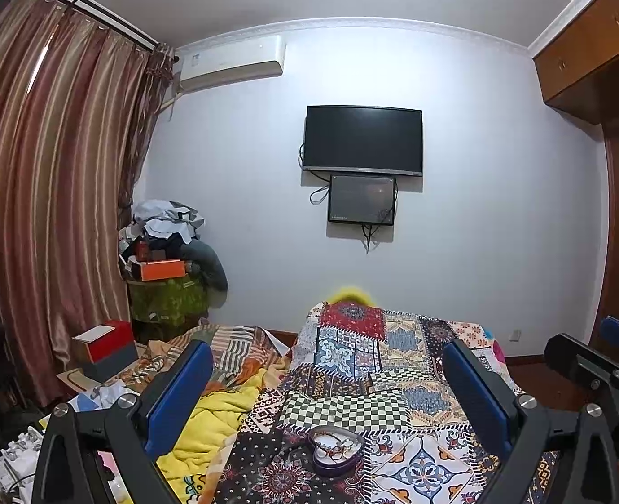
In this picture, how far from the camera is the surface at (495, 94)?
138.9cm
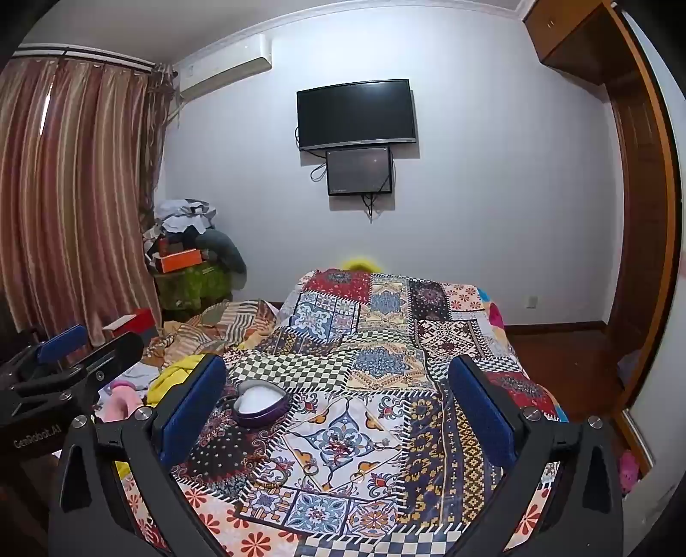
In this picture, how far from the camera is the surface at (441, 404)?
38.3cm
